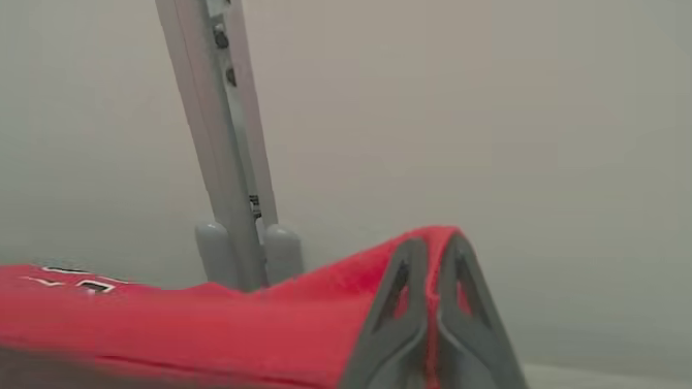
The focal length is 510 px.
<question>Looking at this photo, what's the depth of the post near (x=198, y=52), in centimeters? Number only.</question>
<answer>47.4</answer>
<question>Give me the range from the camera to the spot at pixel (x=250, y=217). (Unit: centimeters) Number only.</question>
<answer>58.3</answer>
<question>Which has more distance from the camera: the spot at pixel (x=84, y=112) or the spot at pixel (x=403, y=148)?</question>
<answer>spot at pixel (x=84, y=112)</answer>
